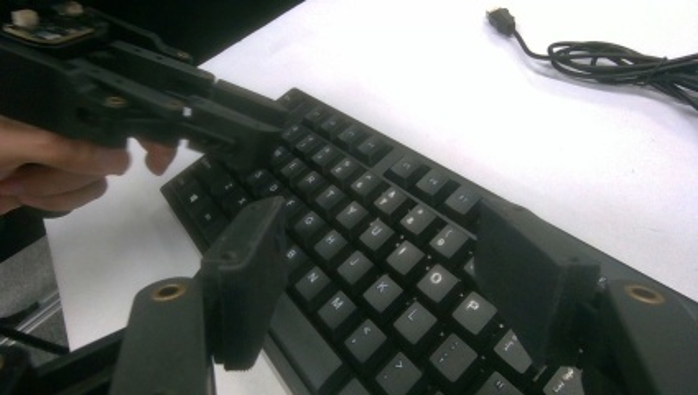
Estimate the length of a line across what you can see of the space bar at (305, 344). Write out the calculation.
Actual size ~ 1.7 cm
Endpoints: (288, 358), (319, 334)
Size in the image = sqrt((319 - 288)**2 + (358 - 334)**2) = 39 px
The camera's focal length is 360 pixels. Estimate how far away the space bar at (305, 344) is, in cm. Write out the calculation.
Depth = focal length * actual size / size in the image = 360 * 1.7 / 39 = 15.7 cm
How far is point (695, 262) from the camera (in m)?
0.151
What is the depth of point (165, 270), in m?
0.223
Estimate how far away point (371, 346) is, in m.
0.142
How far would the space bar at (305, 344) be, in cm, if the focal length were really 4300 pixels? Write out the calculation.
Depth = focal length * actual size / size in the image = 4300 * 1.7 / 39 = 187.4 cm
